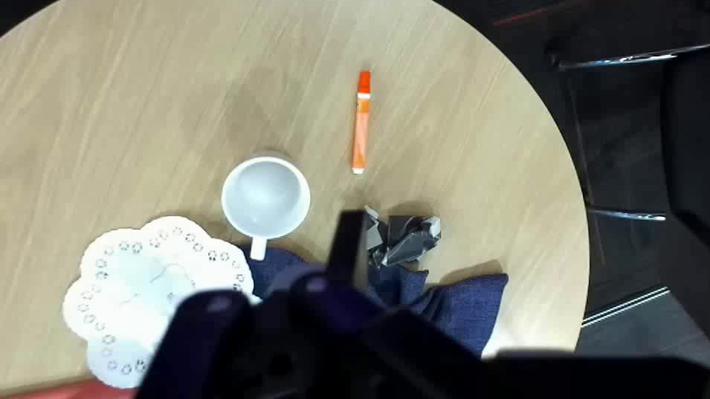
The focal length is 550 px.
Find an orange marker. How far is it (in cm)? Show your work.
Position in the image: (363, 110)
Edges: (357, 173), (365, 70)
Apparent size = √((365 - 357)² + (173 - 70)²) = 103 px
Actual size ≈ 13.3 cm
Depth = focal length × actual size / apparent size = 550 × 13.3 / 103 = 71.0 cm
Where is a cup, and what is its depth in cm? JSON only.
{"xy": [264, 198], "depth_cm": 67.3}
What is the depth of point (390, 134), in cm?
72.0
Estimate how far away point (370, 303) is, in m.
0.109
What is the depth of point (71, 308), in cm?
67.1
